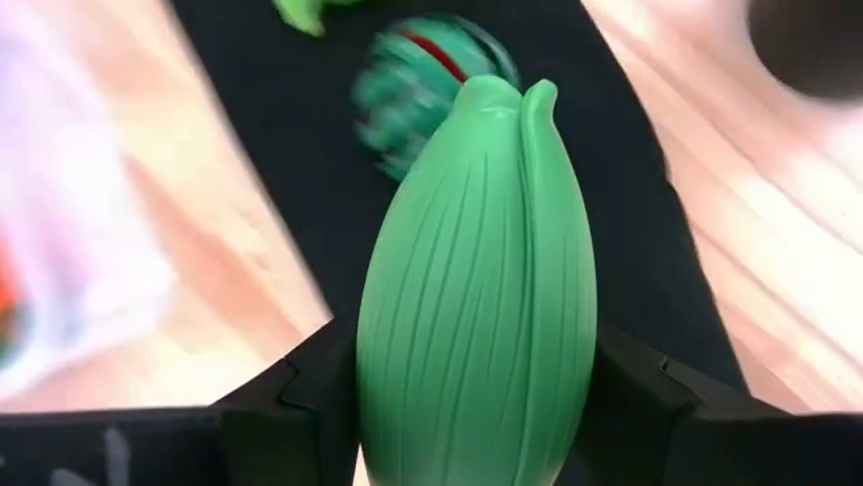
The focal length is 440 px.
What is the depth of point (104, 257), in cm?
20.7
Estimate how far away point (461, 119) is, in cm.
8.5
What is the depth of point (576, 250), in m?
0.078
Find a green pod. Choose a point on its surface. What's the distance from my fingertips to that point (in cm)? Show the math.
Where the fingertips would meet: pixel (471, 321), depth ≈ 10.9 cm
Green pod: pixel (478, 331), depth ≈ 7.2 cm
Forward = object depth - fingertip depth = 7.2 - 10.9 = -3.7 cm
Right of the fingertips ≈ -0.3 cm
Down from the fingertips ≈ -0.5 cm
Total distance = sqrt(forward^2 + right^2 + down^2) = sqrt((-3.7)^2 + (-0.3)^2 + (-0.5)^2) = 3.7 cm
